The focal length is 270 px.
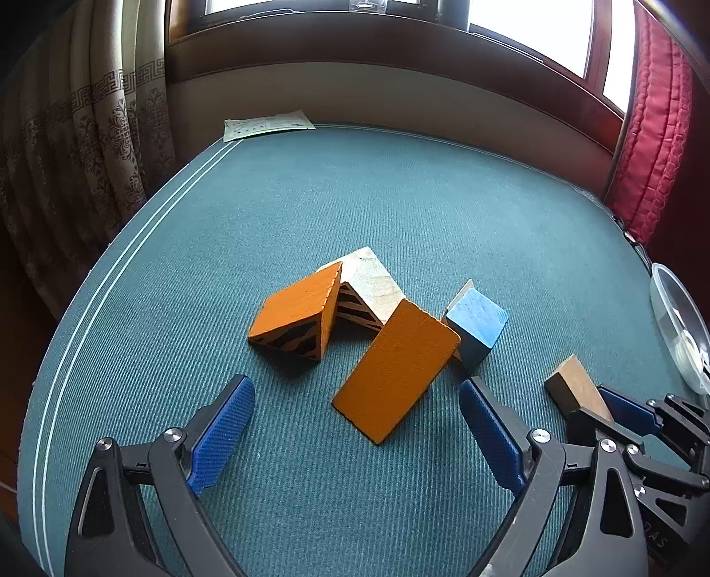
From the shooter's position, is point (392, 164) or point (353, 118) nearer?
point (392, 164)

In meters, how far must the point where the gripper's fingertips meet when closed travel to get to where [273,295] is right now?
0.06

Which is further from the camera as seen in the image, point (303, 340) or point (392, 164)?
point (392, 164)

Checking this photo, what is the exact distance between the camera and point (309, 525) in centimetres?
8.3

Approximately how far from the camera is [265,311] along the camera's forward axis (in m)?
0.14

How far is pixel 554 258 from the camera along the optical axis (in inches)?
8.57

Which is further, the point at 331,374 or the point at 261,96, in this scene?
the point at 261,96

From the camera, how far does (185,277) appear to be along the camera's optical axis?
0.16 m

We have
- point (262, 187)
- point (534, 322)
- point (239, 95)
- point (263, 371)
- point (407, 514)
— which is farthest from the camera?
point (239, 95)

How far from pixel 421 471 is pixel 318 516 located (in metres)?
0.05

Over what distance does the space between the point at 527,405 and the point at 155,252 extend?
0.28 metres

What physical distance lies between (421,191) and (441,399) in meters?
0.21

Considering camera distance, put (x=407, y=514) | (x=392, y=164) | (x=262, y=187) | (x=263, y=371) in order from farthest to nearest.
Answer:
(x=392, y=164) → (x=262, y=187) → (x=263, y=371) → (x=407, y=514)

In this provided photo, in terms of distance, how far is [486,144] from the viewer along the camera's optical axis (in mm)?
444

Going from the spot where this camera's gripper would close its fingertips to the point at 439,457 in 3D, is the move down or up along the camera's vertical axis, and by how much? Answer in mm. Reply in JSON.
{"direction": "down", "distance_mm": 37}

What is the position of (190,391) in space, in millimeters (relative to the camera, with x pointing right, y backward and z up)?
(-83, -114, -46)

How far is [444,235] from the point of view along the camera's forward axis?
0.21 meters

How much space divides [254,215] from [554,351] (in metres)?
0.25

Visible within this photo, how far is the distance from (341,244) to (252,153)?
219 mm

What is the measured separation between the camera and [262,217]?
0.679 ft

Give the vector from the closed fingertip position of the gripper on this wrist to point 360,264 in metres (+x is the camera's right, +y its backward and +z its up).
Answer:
(0.003, -0.008, 0.053)

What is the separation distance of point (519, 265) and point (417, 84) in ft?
1.36

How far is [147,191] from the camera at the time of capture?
17.96 inches

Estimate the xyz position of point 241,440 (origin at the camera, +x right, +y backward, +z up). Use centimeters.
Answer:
(-5.1, -10.3, -6.3)

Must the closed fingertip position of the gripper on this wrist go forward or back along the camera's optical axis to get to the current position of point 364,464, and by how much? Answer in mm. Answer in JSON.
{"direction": "back", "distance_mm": 27}

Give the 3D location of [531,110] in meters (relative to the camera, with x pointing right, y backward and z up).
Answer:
(0.366, -0.373, 0.395)

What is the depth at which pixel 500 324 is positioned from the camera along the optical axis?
124 millimetres
